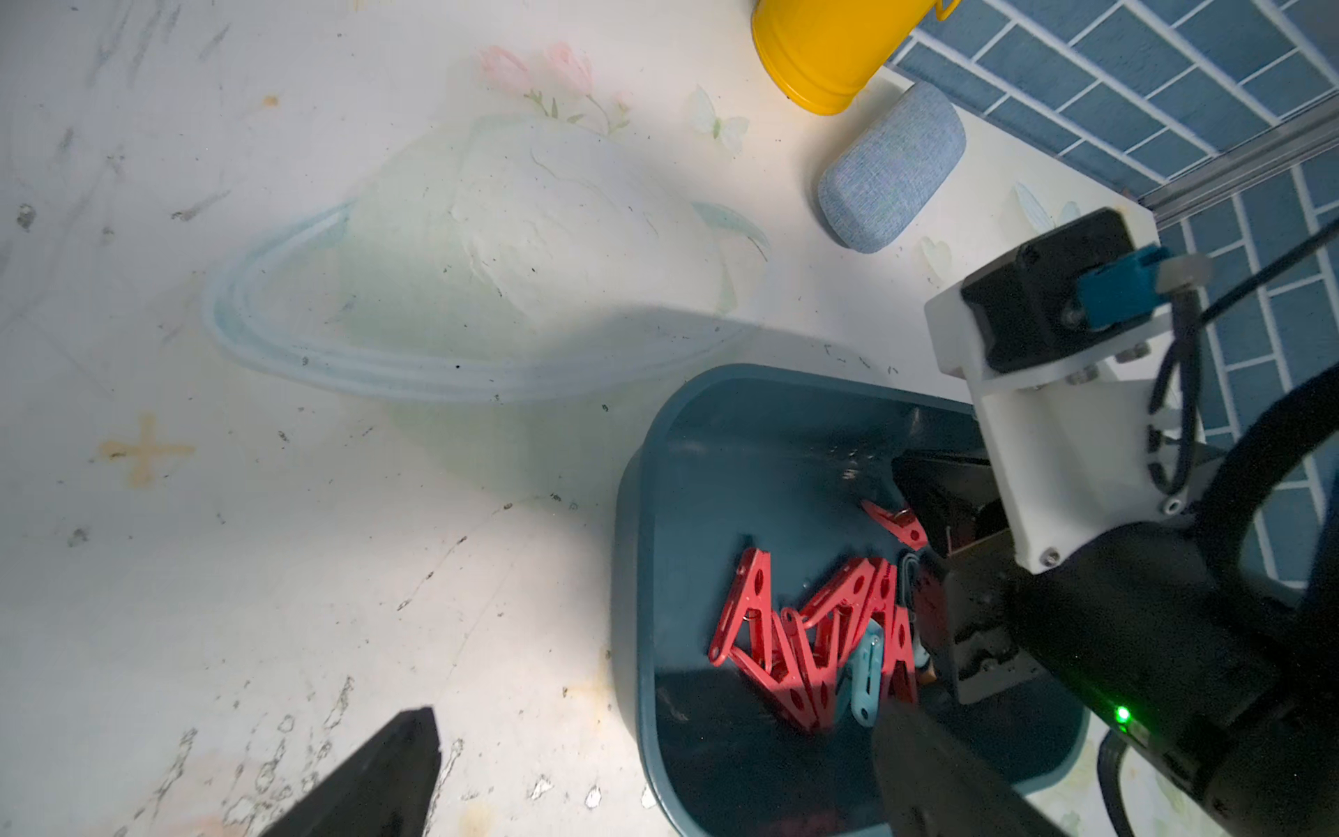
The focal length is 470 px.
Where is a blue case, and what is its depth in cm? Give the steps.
Pixel: (881, 181)
Endpoints: (861, 136), (926, 201)
Span in the image = √((926 - 861)² + (201 - 136)²) = 92 px
True span ≈ 5.9 cm
Depth = focal length × true span / span in the image = 470 × 5.9 / 92 = 30.1 cm
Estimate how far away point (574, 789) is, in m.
0.20
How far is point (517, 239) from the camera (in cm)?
23.1
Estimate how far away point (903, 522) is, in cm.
26.6
